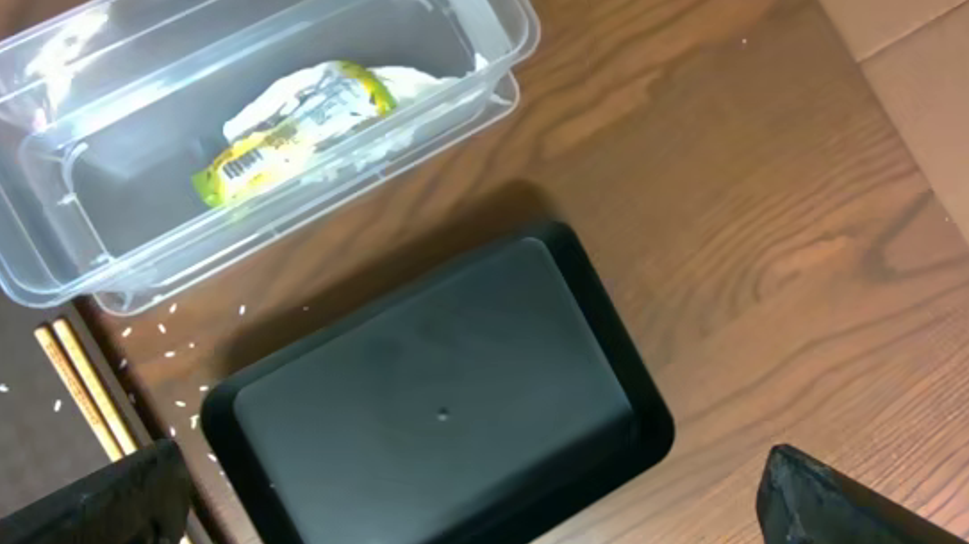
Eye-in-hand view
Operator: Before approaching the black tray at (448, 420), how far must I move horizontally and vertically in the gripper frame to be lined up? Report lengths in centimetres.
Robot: 1.4 left, 18.6 down
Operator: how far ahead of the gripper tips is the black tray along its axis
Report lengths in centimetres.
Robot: 25.9
